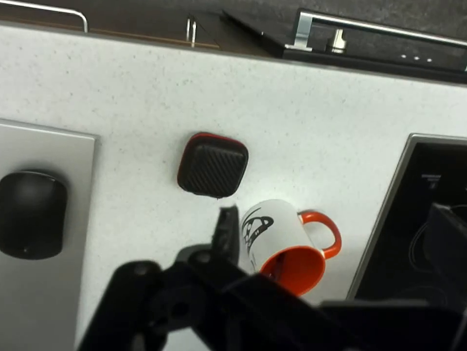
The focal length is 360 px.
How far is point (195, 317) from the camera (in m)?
0.12
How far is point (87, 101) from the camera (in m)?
0.36
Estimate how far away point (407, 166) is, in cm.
50.1
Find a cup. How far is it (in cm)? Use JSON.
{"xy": [288, 260], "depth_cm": 46.7}
